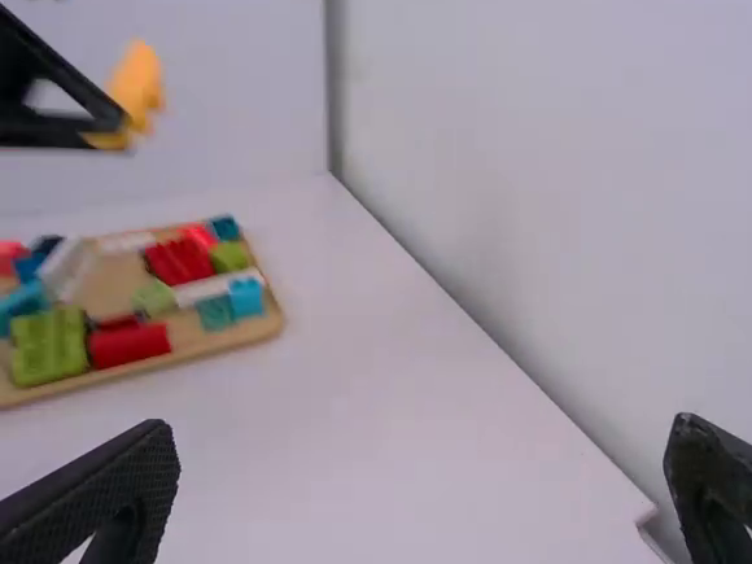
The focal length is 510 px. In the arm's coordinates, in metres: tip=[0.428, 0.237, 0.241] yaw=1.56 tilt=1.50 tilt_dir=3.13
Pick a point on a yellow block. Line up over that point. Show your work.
Yellow block: at (136, 90)
Going straight down, the gripper lands: below the image
Gap right in the image ≈ -0.167 m
Gap up in the image ≈ 0.237 m
Image right, in the arm's axes = (cos(yaw), sin(yaw)) = (cos(1.56), sin(1.56)) = (0.011, 1.000)
Image up, in the arm's axes = (-sin(yaw), cos(yaw)) = (-1.000, 0.011)
Move = gap right × image right + gap up × image up = -0.167 × (0.011, 1.000) + 0.237 × (-1.000, 0.011) = (-0.239, -0.164) m
Target = tip + move = (0.428, 0.237) + (-0.239, -0.164) = (0.189, 0.073) m
Length of the move = √((-0.239)² + (-0.164)²) = 0.290 m
Already lined up (within 0.02 m)? 0.290 ≥ 0.02, so no
